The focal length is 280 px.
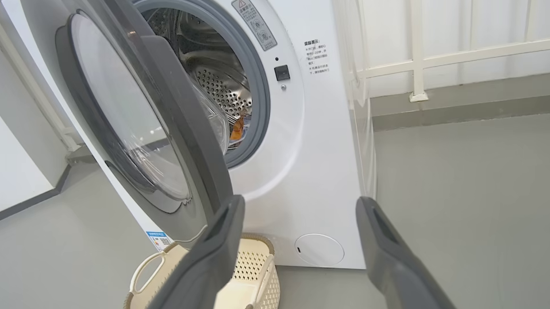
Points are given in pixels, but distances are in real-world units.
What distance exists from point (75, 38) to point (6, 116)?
1313mm

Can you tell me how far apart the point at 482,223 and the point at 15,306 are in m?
1.268

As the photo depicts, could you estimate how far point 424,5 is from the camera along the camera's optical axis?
99.0 cm

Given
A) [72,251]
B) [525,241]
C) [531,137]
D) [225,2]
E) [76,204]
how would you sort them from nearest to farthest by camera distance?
[225,2] → [525,241] → [531,137] → [72,251] → [76,204]

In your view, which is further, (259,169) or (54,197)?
(54,197)

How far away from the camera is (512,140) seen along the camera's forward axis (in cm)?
85.0

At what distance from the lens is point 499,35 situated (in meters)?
0.962

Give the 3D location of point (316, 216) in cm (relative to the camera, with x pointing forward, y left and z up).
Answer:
(53.1, -8.0, -11.9)

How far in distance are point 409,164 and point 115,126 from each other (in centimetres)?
81.9

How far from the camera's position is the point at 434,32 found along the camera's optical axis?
3.359 feet

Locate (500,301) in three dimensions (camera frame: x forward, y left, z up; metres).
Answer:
(0.452, -0.391, -0.255)

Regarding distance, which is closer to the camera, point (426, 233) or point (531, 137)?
point (426, 233)

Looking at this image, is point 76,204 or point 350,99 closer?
point 350,99

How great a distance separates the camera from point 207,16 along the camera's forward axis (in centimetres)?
41.6

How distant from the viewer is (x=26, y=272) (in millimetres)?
956

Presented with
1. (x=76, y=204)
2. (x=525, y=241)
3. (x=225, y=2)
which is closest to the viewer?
(x=225, y=2)

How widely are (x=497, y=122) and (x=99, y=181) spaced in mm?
1859

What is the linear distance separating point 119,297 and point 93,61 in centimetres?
58.2

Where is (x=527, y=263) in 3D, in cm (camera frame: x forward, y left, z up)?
(49.2, -47.9, -20.8)

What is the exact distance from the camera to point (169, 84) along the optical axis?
24.5 cm

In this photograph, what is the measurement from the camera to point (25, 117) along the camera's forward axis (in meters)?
1.470

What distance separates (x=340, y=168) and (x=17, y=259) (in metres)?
1.264

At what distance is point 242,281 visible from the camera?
25.38 inches
